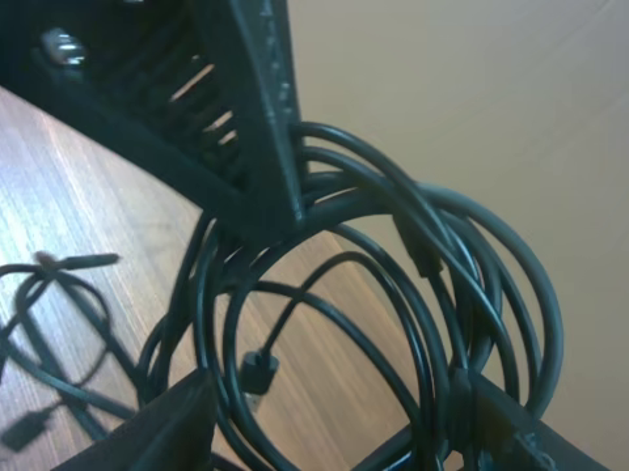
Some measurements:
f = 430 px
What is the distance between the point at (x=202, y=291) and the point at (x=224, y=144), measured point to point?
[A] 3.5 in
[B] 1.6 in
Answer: B
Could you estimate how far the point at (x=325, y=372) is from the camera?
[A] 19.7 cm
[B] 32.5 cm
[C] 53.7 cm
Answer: C
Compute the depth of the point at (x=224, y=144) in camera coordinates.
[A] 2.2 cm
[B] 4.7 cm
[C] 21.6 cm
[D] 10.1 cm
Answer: D
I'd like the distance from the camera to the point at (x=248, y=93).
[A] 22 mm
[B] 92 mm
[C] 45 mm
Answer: B
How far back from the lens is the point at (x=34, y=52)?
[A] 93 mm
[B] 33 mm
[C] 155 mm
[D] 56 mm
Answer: A
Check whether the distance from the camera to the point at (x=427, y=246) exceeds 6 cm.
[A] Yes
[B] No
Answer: A
